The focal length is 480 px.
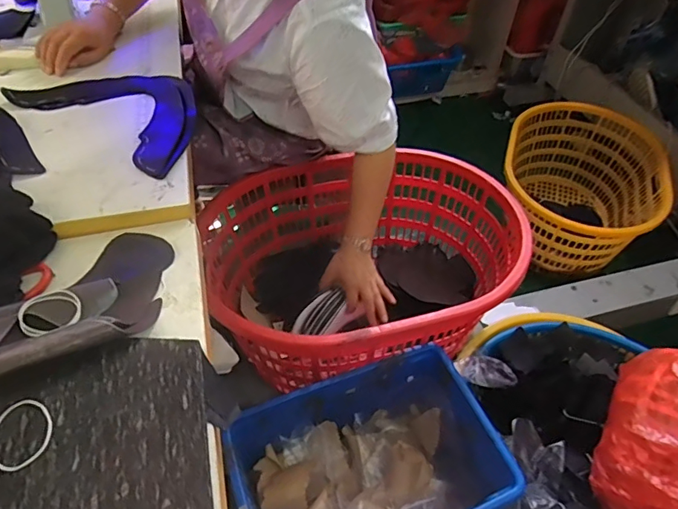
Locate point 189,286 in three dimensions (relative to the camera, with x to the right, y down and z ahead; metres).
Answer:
(-0.171, 0.037, 0.543)

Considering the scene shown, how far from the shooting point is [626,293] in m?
1.179

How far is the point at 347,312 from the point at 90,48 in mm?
638

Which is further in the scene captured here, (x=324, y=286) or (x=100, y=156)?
(x=324, y=286)

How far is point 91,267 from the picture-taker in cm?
56.0

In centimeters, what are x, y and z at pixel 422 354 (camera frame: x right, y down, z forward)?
(14.1, 16.8, 80.0)

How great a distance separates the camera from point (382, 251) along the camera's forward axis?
3.820 ft

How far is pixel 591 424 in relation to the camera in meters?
0.969

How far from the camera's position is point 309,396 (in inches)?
29.99

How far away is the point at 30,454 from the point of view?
0.403m

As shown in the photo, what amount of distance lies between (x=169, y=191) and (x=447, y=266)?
72.0cm

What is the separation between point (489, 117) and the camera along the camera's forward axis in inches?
84.57

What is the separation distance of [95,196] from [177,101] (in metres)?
0.210

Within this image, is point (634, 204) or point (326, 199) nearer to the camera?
point (326, 199)

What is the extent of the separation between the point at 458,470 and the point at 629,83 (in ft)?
4.786

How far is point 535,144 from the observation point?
1.848 m

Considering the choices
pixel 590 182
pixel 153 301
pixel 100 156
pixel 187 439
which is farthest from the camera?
pixel 590 182

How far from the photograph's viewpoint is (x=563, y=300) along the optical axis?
120.1cm

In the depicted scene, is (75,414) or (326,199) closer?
(75,414)

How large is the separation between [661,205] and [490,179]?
29.92 inches

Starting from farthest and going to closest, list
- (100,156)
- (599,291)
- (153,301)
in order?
(599,291)
(100,156)
(153,301)

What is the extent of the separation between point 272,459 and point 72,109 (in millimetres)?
645

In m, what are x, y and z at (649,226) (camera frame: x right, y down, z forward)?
(0.847, -0.077, 1.297)
